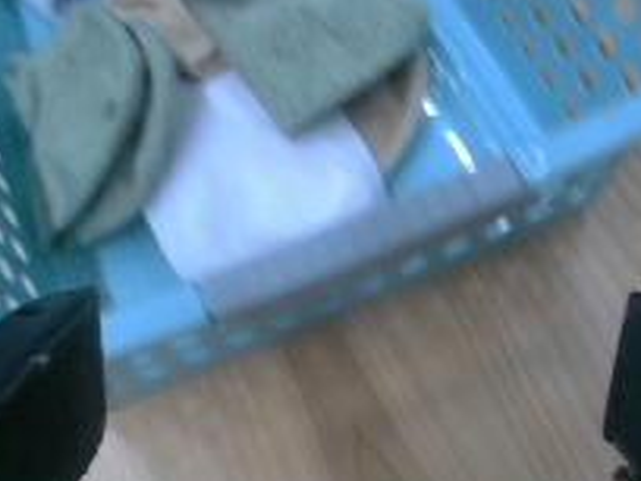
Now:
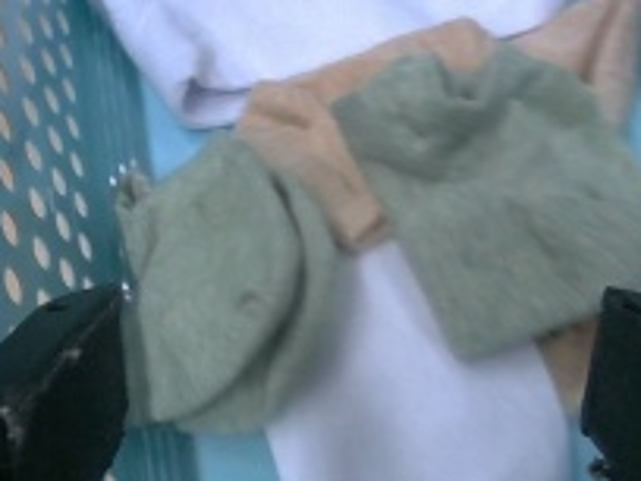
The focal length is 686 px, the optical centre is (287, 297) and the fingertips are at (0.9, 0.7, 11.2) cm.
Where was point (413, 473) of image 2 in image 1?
[266, 223]
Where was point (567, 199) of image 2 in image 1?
[346, 0]
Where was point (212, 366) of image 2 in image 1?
[90, 162]
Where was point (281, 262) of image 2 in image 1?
[128, 71]
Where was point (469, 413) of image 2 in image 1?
[303, 173]
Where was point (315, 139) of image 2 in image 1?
[162, 15]
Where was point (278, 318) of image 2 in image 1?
[133, 112]
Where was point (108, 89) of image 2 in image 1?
out of view
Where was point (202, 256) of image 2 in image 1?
[75, 95]
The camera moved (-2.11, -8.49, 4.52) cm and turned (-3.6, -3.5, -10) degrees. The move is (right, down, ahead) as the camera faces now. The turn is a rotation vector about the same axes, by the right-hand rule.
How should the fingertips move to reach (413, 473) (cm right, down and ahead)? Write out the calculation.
In image 1: (266, 223)
Lens distortion: small
Corrected for the turn = (266, 223) rotated by (3.6, 3.5, 10) degrees = (325, 180)
Disparity in y = 180 − 473 = -293 px
Pixels from centre = 180 − 297 = -117 px
Depth = (focal length × move down − pixels from centre × move ahead) / disparity = (686 × (-8.49) − (-117) × 4.52) / (-293) = (-5824.14 − (-528.84)) / (-293) = -5295.3 / (-293) = 18.1 cm
Right of the camera = (x − centre x) × depth / focal length = (413 − 287) × 18.1 / 686 = 3.3 cm
Down from the camera = (y − centre y) × depth / focal length = (473 − 297) × 18.1 / 686 = 4.6 cm
Offset = (right, down, depth) − fingertips = (3.3, 4.6, 18.1) − (0.9, 0.7, 11.2) = (2.4, 3.9, 6.9) cm
Between the fingers? no
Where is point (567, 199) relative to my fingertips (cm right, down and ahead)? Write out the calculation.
In image 1: (346, 0)
Lens distortion: small
Corrected for the turn = (346, 0) rotated by (3.6, 3.5, 10) degrees = (447, -36)
Disparity in y = -36 − 199 = -235 px
Pixels from centre = -36 − 297 = -333 px
Depth = (focal length × move down − pixels from centre × move ahead) / disparity = (686 × (-8.49) − (-333) × 4.52) / (-235) = (-5824.14 − (-1505.16)) / (-235) = -4318.98 / (-235) = 18.4 cm
Right of the camera = (x − centre x) × depth / focal length = (567 − 287) × 18.4 / 686 = 7.5 cm
Down from the camera = (y − centre y) × depth / focal length = (199 − 297) × 18.4 / 686 = -2.6 cm
Offset = (right, down, depth) − fingertips = (7.5, -2.6, 18.4) − (0.9, 0.7, 11.2) = (6.6, -3.3, 7.2) cm
Between the fingers? no
